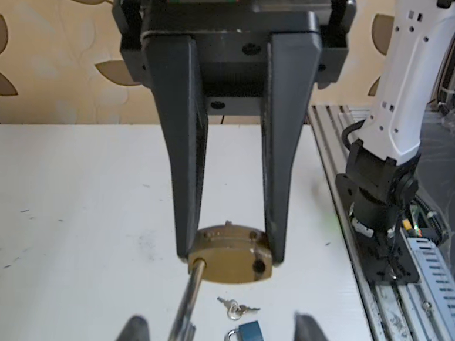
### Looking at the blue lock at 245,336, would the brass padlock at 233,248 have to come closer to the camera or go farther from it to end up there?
farther

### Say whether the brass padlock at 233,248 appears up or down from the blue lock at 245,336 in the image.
up

